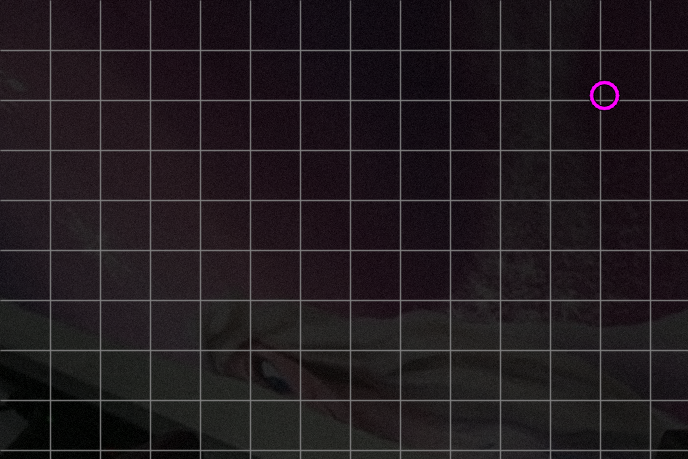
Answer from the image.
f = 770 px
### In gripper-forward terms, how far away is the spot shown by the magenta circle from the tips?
about 0.028 m

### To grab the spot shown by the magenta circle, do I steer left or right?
right

